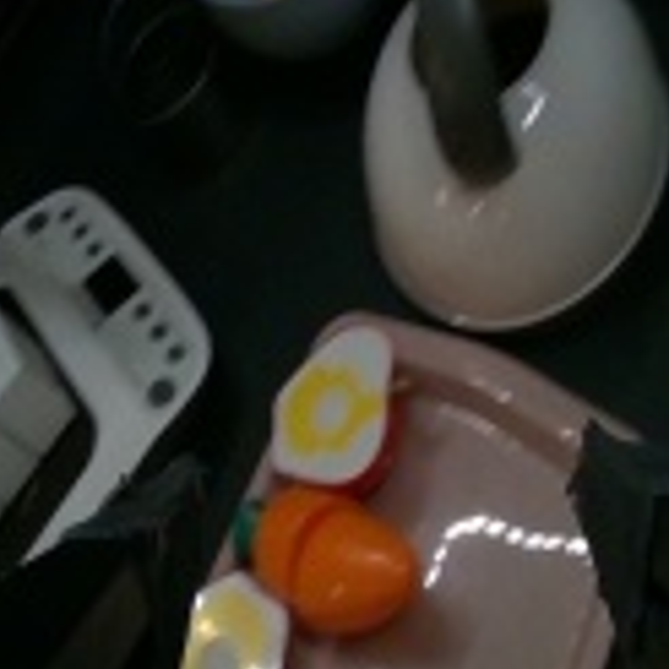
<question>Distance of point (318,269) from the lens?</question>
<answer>15.6 in</answer>
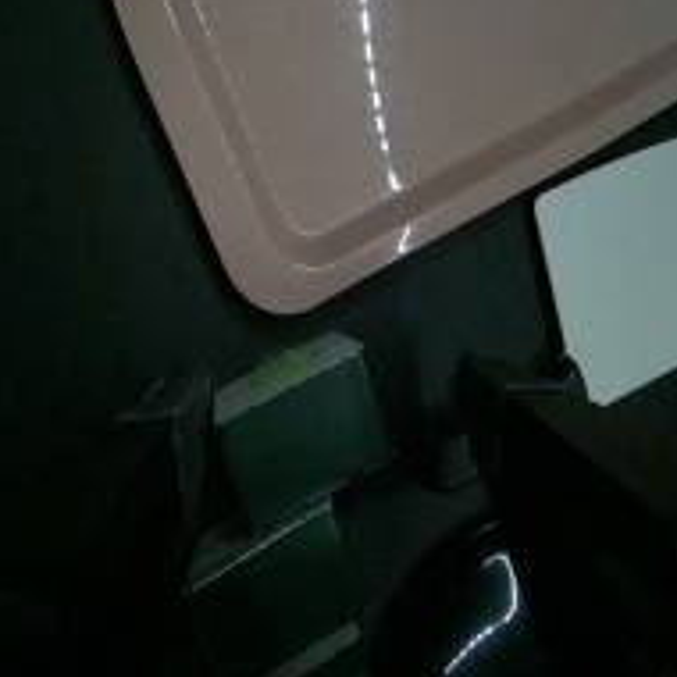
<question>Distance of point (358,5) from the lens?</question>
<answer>6.0 in</answer>
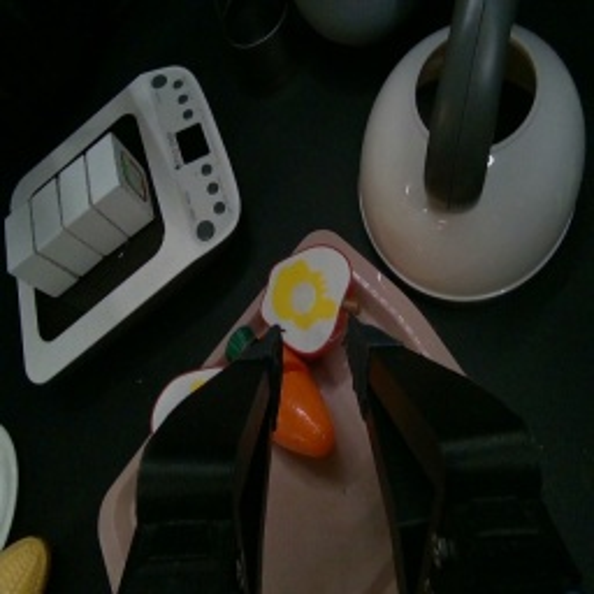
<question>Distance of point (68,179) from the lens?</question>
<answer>9.4 in</answer>
